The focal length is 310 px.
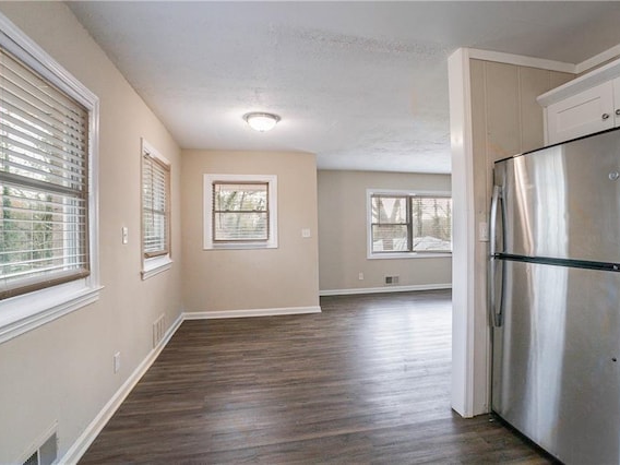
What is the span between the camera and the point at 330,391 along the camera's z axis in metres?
2.43

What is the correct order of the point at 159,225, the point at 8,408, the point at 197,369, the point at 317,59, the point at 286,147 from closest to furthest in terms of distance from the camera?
the point at 8,408
the point at 317,59
the point at 197,369
the point at 159,225
the point at 286,147

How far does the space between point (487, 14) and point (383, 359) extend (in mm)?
2815

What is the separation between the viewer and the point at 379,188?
6.35 m

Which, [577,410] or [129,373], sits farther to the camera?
[129,373]

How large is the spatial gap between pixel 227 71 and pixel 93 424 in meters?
2.49

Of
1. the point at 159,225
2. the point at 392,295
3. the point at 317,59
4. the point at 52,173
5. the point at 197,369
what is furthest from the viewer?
the point at 392,295

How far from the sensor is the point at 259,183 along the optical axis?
4.67 m

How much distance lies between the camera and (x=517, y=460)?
1657mm

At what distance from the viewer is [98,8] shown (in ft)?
5.51

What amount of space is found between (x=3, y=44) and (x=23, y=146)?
398 millimetres

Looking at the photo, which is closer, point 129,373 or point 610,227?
point 610,227

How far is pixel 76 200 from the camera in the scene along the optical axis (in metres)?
1.84

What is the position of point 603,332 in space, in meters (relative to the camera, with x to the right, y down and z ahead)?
(1.37, 0.47, 1.39)

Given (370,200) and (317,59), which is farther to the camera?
(370,200)

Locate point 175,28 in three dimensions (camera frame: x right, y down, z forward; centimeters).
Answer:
(-79, -119, 185)

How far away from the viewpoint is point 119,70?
2.32m

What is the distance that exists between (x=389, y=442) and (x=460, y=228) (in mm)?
1413

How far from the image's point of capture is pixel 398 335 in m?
3.71

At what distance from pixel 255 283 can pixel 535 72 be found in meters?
3.97

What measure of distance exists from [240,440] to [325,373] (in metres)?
1.02

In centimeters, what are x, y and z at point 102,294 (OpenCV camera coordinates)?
(-134, 40, 205)

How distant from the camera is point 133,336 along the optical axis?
260 cm
